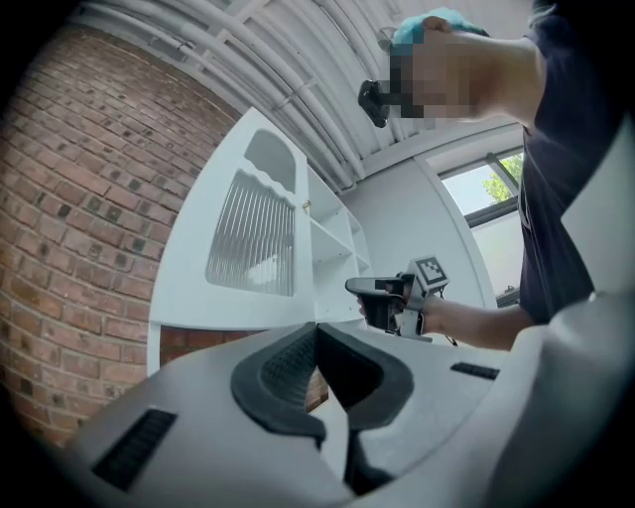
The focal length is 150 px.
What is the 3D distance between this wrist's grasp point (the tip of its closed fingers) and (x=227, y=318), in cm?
16.2

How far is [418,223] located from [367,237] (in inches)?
19.15

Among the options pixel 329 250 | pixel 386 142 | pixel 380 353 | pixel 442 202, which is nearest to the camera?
pixel 380 353

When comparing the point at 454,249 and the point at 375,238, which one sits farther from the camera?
the point at 375,238

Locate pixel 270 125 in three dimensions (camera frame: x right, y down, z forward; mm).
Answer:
(-172, -466, 436)

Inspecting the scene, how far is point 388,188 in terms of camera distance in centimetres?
145.4

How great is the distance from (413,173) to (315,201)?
126.7cm

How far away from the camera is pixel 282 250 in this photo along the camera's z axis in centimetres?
33.2

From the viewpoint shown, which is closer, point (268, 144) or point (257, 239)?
point (257, 239)

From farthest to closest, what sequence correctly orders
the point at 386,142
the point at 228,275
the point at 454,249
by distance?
the point at 386,142 > the point at 454,249 > the point at 228,275

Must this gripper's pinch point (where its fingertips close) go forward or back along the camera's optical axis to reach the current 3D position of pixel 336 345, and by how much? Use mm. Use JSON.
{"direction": "back", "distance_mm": 29}

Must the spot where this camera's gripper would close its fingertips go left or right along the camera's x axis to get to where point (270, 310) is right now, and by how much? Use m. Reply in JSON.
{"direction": "left", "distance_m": 0.092}

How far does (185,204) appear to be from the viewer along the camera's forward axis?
174 millimetres

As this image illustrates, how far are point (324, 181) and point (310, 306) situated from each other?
150.9 centimetres

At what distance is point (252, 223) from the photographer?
0.284 m

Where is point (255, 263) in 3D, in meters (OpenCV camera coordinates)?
(-0.116, 0.020, 0.267)

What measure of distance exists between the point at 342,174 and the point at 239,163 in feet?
4.267

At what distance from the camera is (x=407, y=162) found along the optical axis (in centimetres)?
140.5

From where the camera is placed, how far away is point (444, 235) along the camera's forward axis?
3.342ft

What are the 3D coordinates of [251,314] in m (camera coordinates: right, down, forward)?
(-0.106, 0.098, 0.219)

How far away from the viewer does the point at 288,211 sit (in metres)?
0.388

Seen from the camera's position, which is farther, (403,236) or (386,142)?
(386,142)

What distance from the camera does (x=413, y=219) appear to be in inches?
47.64

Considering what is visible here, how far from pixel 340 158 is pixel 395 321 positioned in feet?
5.147

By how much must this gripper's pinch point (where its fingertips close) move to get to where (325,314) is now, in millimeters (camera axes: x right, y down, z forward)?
(35, 264, 633)

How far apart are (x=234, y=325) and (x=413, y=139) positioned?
2165mm

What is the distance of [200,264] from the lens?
0.584 ft
